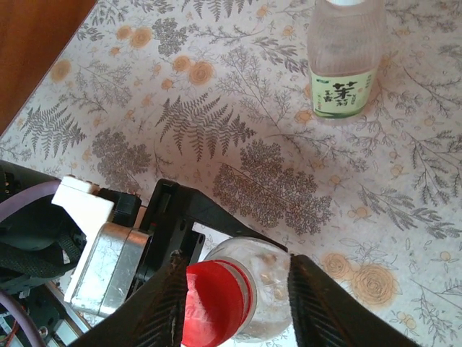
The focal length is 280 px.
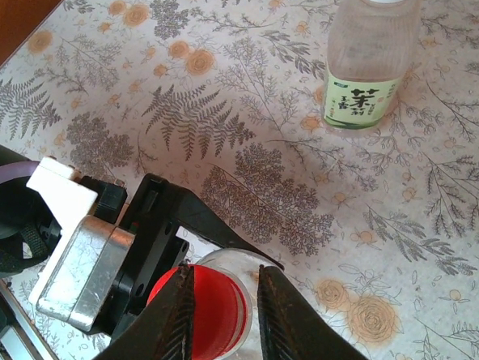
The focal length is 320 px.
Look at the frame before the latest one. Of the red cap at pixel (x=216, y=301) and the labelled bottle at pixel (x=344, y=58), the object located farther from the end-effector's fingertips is the labelled bottle.
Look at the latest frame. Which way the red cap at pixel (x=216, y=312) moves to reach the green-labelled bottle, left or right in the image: right.
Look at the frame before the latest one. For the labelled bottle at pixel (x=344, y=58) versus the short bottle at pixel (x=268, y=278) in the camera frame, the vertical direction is up.
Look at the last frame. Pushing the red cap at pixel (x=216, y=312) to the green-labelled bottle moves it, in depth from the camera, farther
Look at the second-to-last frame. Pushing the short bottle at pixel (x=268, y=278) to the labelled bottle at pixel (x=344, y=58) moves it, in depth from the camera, farther
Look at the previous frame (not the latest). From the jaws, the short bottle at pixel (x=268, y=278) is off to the right as seen in the photo.
